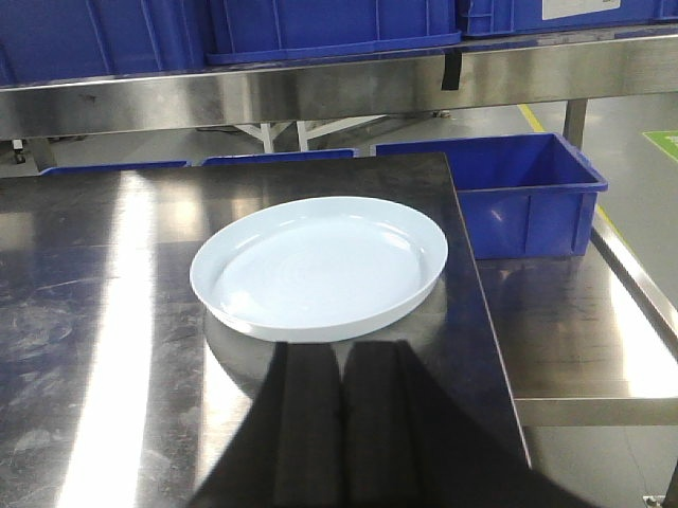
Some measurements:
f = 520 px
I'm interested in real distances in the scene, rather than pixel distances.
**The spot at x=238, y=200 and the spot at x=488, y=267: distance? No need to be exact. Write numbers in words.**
seventy-eight centimetres

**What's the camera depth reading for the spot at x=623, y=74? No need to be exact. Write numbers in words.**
fifty-five centimetres

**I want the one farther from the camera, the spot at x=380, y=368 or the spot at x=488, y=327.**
the spot at x=488, y=327

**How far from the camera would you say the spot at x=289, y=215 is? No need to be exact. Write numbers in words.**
forty-six centimetres

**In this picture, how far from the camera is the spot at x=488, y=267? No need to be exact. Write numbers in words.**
one hundred seventeen centimetres

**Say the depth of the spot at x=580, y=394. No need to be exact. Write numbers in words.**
seventy-nine centimetres

